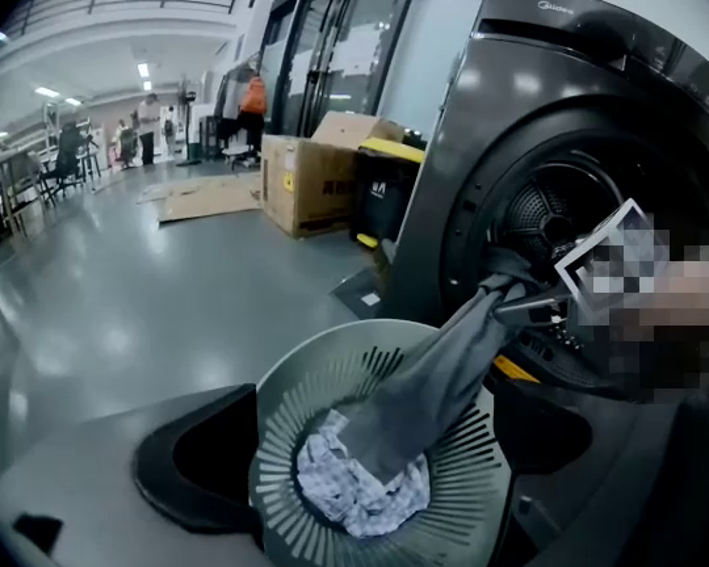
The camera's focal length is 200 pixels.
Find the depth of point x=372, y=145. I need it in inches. about 31.2 in
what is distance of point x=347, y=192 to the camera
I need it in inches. about 42.7 in
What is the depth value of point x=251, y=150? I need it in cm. about 231.6 cm
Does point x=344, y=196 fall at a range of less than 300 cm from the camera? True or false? true
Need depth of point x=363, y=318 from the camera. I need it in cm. about 67.6 cm
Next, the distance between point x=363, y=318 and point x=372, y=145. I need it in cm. about 75.3 cm
